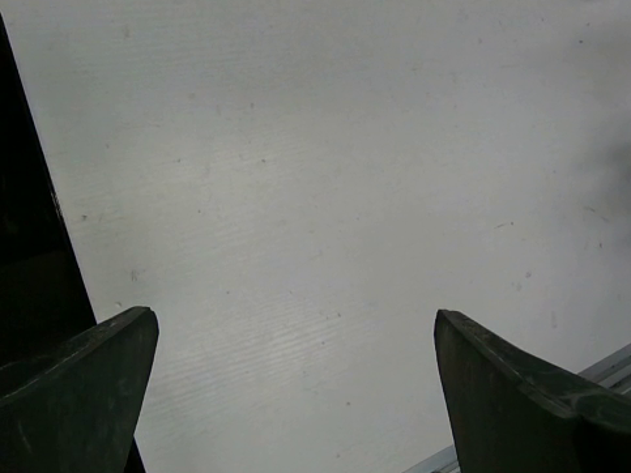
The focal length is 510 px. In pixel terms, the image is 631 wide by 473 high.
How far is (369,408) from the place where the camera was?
377mm

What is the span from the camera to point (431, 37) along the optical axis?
42.4 cm

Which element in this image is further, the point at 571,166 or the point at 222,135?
the point at 571,166

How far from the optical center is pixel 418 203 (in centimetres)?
40.8

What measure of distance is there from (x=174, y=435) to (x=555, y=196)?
0.38 metres

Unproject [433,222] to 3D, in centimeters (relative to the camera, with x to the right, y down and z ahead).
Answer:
(9.4, -1.1, 41.2)

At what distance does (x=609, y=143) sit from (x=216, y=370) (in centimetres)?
43.6

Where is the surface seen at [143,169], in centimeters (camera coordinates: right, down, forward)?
(-10.8, -4.2, 32.1)

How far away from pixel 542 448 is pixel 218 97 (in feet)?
1.02

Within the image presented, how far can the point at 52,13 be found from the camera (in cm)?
30.6

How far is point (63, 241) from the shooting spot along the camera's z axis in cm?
29.5

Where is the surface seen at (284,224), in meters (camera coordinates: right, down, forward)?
(-0.022, -0.008, 0.358)

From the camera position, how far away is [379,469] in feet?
1.24

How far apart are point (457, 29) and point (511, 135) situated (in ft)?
0.33

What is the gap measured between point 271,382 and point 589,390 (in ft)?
0.92

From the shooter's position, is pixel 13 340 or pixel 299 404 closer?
pixel 13 340

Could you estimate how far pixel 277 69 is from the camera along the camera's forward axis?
364mm

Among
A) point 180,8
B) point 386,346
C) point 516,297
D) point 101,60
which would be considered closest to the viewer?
point 101,60

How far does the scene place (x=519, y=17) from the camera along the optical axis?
1.534ft

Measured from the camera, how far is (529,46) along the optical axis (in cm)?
47.1

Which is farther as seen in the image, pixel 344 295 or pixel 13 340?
pixel 344 295

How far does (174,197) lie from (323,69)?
145 millimetres

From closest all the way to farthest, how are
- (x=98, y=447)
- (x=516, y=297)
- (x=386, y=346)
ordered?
(x=98, y=447), (x=386, y=346), (x=516, y=297)
